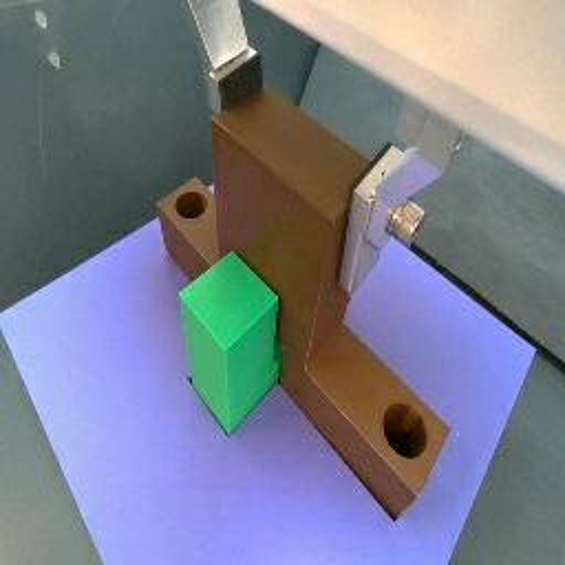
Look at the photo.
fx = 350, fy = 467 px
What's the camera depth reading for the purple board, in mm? 187 mm.
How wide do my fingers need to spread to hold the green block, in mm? 41 mm.
